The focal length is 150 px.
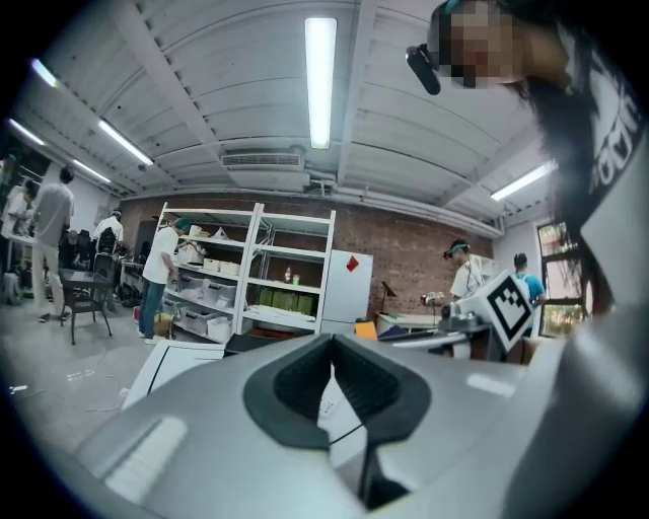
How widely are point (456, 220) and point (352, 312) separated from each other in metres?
2.558

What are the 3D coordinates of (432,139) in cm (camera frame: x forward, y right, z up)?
(134.7, 127.7, 145.2)

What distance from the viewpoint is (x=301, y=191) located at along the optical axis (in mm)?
2435

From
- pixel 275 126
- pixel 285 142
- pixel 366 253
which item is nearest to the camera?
pixel 275 126

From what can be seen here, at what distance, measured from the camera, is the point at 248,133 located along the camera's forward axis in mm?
1607

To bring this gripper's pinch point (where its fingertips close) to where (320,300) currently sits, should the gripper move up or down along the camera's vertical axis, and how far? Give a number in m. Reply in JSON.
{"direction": "down", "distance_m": 0.410}

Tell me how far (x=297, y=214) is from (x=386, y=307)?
2.163m

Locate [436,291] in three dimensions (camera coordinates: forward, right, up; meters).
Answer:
(2.375, 1.966, -0.582)

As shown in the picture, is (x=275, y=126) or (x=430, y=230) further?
(x=430, y=230)

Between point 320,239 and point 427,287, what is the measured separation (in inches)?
79.87

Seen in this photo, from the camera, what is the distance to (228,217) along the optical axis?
6.663 feet

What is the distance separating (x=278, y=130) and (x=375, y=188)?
6.004ft

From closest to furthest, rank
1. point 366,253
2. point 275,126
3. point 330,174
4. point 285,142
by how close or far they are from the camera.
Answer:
point 275,126, point 285,142, point 330,174, point 366,253

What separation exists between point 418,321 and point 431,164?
7.252ft

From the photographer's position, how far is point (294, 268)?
2.323 m

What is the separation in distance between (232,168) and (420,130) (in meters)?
2.684

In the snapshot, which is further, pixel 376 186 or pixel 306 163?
pixel 376 186

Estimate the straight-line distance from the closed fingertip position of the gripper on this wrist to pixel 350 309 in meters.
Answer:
1.720

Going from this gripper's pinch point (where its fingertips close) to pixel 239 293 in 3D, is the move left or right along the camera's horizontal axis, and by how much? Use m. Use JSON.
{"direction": "left", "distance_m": 1.047}

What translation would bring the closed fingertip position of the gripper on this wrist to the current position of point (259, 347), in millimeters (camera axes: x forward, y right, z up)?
(378, -255, -270)

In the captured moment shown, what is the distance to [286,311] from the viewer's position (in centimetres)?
179.5

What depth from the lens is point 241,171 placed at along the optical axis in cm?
202.1

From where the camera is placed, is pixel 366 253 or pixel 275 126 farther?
pixel 366 253

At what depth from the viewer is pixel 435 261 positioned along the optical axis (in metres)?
2.462

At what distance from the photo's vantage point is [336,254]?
181.6 centimetres

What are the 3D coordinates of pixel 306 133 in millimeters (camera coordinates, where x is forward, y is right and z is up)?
(1620, -256, 1608)

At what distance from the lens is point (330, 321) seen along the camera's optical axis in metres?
1.696
